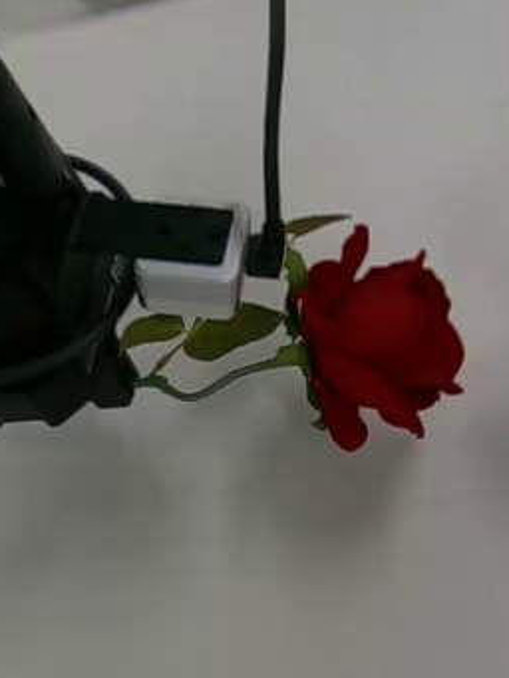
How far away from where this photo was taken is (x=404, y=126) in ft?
1.765

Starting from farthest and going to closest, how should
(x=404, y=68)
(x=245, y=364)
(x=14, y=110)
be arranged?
(x=404, y=68) > (x=245, y=364) > (x=14, y=110)

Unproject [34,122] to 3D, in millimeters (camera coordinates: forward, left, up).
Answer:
(291, 80, 78)

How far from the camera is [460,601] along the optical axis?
35.9 centimetres

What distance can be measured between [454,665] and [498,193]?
0.915ft

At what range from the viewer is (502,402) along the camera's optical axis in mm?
414

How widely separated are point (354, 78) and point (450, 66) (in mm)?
62

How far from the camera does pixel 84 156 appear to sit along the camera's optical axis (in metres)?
0.578

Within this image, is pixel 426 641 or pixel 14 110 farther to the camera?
pixel 426 641

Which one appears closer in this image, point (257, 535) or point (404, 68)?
point (257, 535)

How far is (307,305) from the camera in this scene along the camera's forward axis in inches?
14.37

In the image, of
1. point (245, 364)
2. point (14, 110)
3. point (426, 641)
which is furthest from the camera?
point (245, 364)

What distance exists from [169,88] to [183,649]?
0.409 m

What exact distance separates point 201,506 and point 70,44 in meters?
0.424

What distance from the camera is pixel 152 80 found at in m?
0.611

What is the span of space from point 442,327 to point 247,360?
13.1cm

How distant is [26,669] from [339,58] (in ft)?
1.487

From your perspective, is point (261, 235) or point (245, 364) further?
point (245, 364)

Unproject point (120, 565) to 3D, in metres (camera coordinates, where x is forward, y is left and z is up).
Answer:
(0.393, 0.070, -0.118)

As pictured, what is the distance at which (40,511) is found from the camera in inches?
16.48

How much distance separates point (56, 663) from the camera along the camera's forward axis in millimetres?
368

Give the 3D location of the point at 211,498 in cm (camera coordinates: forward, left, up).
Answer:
(40.8, 2.3, -8.4)

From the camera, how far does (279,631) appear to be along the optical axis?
362mm
